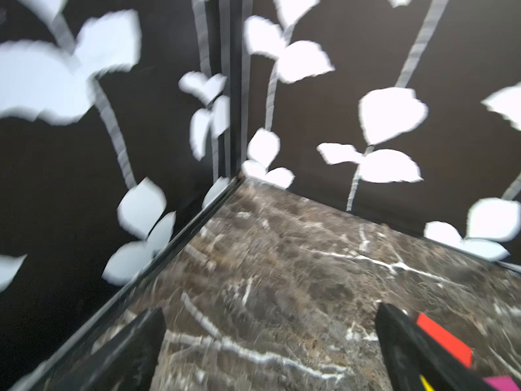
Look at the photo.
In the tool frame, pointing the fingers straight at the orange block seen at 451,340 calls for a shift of 24.0 centimetres right and 20.3 centimetres down.
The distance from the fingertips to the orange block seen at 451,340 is 33.3 centimetres.
